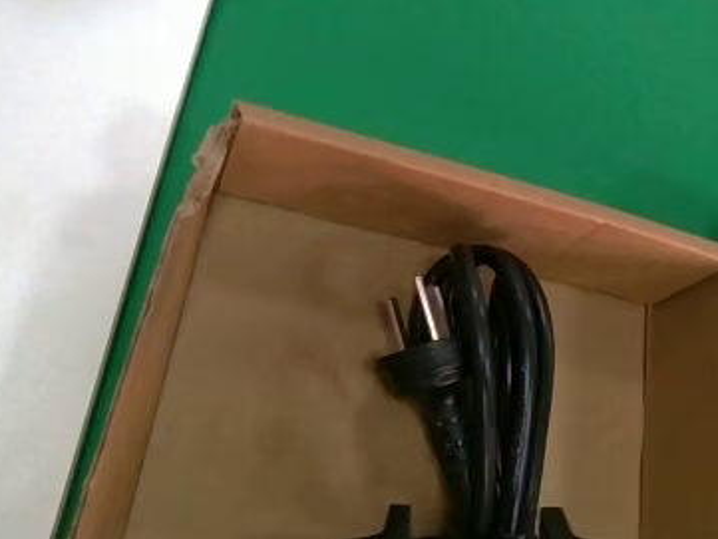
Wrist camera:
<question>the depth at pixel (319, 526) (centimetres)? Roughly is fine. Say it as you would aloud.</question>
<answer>twenty-four centimetres</answer>
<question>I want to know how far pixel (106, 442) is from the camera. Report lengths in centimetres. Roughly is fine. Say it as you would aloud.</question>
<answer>nineteen centimetres</answer>
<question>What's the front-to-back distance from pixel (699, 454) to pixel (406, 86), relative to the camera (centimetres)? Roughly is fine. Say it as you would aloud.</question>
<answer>four centimetres</answer>
